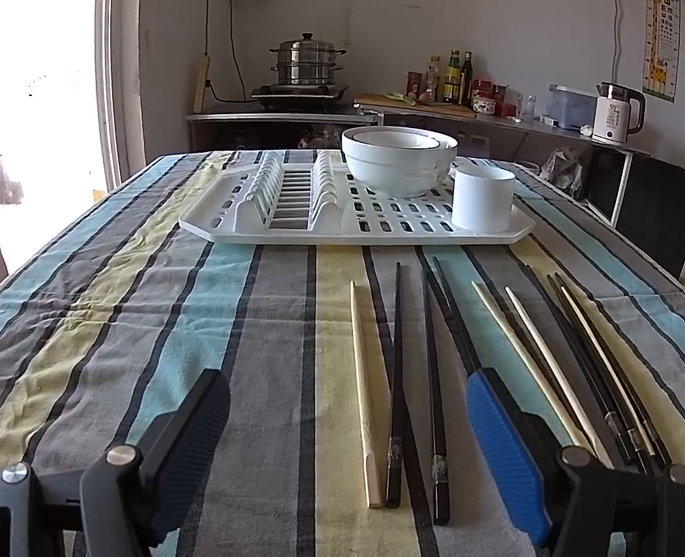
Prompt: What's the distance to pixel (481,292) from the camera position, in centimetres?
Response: About 32.5 cm from the camera.

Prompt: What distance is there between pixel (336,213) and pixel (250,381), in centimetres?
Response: Just about 20.9 cm.

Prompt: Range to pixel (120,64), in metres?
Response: It's about 1.045 m away.

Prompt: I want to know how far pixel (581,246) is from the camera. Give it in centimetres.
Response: Approximately 42.9 cm.

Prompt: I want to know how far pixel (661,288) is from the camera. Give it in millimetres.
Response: The camera is 344 mm from pixel (661,288).

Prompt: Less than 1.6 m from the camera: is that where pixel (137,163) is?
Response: yes

